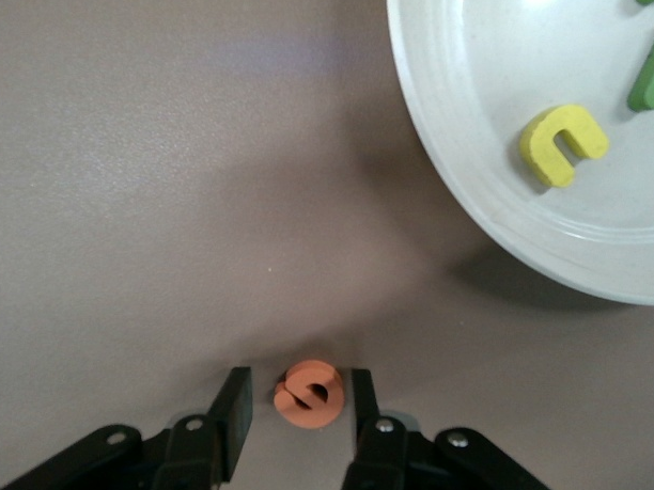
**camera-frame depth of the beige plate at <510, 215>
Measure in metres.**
roughly 0.140 metres

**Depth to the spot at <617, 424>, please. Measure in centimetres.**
roughly 17.5 centimetres

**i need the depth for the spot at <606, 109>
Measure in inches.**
roughly 5.6 inches

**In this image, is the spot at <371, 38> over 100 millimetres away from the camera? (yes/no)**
yes

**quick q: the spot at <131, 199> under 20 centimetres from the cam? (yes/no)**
yes

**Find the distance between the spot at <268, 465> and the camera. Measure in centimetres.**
roughly 17.2 centimetres

